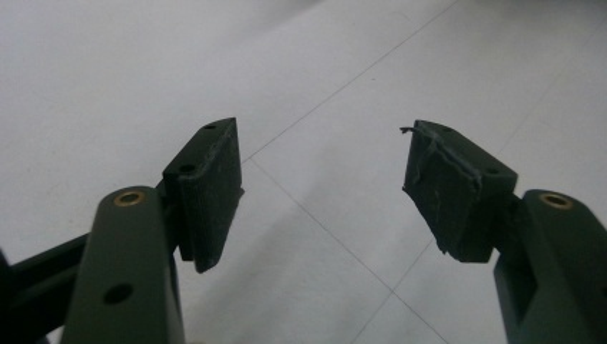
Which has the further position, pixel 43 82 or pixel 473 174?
pixel 43 82

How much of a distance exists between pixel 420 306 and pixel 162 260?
11.1cm

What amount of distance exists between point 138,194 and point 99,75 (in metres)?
0.149

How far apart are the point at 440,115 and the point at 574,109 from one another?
89 mm

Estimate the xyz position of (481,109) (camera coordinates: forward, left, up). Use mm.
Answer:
(188, -109, 38)

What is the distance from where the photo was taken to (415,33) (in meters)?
0.222

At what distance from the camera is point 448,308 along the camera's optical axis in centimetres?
13.0

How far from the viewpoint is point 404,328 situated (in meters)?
0.126

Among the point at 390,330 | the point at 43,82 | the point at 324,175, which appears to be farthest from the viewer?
the point at 43,82

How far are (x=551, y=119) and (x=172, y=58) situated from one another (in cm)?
23.8

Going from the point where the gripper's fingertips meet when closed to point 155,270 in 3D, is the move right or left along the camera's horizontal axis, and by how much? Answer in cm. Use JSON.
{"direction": "left", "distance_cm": 3.3}

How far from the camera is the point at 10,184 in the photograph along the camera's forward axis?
14.7cm

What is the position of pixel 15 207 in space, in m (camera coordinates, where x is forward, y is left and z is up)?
(0.141, 0.132, -0.016)

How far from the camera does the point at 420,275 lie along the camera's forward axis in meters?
0.137

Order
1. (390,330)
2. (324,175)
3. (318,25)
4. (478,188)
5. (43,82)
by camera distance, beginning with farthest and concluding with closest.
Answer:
(318,25), (43,82), (324,175), (390,330), (478,188)

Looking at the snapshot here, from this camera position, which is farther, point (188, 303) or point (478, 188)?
point (188, 303)

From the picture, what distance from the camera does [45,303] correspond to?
63mm

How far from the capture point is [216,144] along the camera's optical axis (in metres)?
0.093

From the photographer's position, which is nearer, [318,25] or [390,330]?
[390,330]

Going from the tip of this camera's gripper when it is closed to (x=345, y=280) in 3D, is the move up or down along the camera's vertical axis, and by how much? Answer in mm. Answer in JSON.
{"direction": "down", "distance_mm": 51}

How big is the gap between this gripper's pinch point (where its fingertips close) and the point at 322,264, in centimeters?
5.4

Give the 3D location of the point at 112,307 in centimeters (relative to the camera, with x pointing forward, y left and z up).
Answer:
(5.1, 3.2, -2.2)

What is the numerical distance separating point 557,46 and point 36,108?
34.1 cm

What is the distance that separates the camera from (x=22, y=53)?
191 mm

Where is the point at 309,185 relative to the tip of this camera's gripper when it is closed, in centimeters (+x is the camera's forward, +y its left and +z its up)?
(4.8, 0.2, -1.1)

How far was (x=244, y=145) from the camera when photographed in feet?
0.545

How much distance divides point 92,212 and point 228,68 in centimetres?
11.1
